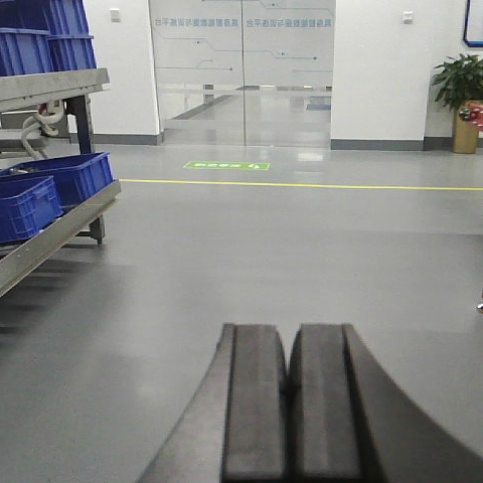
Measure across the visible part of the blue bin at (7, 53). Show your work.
Actual size ~ 14.1 cm
Edges: (5, 28), (9, 74)
Apparent size = sqrt((9 - 5)**2 + (74 - 28)**2) = 46 px
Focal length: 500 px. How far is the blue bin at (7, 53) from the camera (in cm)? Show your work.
Depth = focal length * actual size / apparent size = 500 * 14.1 / 46 = 153.3 cm
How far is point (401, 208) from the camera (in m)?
3.278
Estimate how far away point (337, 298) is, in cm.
213.0
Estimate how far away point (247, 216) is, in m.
3.140
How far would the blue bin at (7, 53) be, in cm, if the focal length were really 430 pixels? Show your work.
Depth = focal length * actual size / apparent size = 430 * 14.1 / 46 = 131.8 cm
